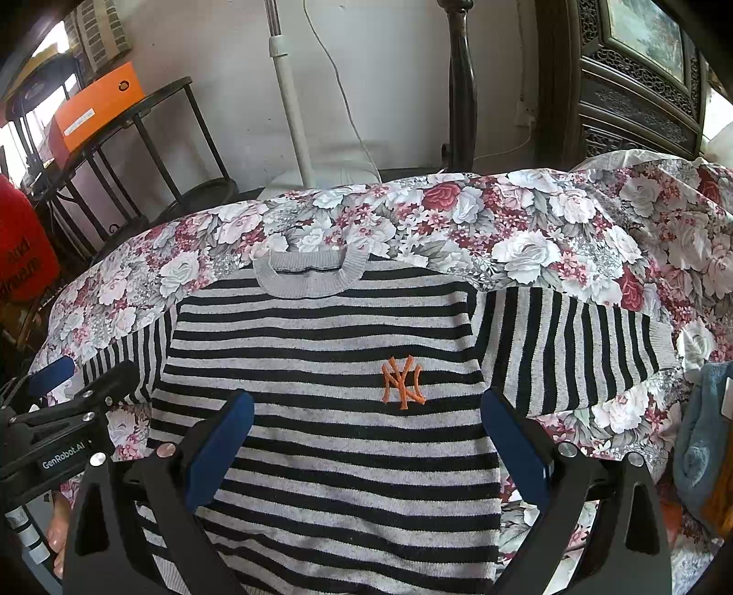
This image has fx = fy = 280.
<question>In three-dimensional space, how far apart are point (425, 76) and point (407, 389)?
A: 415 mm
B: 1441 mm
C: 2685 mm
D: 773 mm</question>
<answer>D</answer>
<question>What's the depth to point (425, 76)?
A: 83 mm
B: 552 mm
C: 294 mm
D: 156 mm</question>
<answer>B</answer>
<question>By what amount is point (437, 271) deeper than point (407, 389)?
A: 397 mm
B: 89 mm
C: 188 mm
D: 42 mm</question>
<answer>B</answer>
